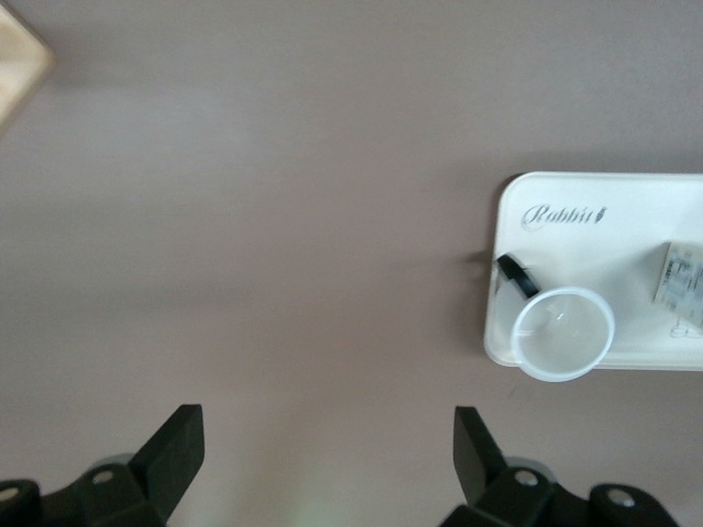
If I want the fingers aimed exactly at the tray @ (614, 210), how do I shift them without going forward?
Answer:
right 286 mm and up 98 mm
how much up/down does the arm need to go, in the gripper frame, to face the milk straight on
Answer:
up 31 mm
what's the forward distance to the cup from the fingertips along the gripper's axis
Answer:
309 mm
